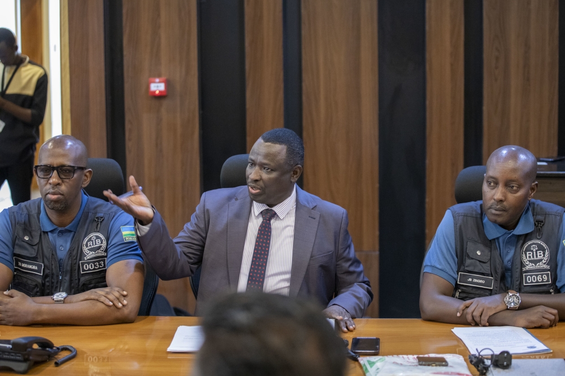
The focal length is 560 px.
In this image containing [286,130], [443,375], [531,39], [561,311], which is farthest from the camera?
[531,39]

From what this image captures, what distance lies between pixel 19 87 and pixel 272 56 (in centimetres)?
184

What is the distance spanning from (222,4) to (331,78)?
38.6 inches

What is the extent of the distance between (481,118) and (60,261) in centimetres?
306

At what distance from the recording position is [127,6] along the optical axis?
13.6 feet

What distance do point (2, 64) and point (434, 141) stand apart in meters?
3.19

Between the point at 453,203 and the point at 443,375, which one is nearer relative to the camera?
the point at 443,375

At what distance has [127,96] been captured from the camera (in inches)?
166

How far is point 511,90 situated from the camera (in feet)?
13.2

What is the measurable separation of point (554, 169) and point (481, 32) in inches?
56.8

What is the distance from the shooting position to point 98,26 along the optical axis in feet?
13.8

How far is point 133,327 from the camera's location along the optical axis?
6.75 feet

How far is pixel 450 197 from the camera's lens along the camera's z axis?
4121 mm

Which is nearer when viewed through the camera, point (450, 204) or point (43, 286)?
point (43, 286)

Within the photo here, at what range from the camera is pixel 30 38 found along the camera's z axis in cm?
604

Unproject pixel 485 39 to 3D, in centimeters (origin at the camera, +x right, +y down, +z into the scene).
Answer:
(144, -105, 400)

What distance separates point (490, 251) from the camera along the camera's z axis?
7.74 ft

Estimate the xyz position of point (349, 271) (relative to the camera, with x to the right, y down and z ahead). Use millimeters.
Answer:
(302, 379, 2537)

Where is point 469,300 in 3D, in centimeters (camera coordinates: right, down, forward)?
(71, 43, 212)

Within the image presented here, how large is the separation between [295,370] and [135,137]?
3.96 metres

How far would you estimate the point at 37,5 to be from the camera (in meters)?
5.90

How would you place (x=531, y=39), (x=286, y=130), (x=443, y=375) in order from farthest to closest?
1. (x=531, y=39)
2. (x=286, y=130)
3. (x=443, y=375)
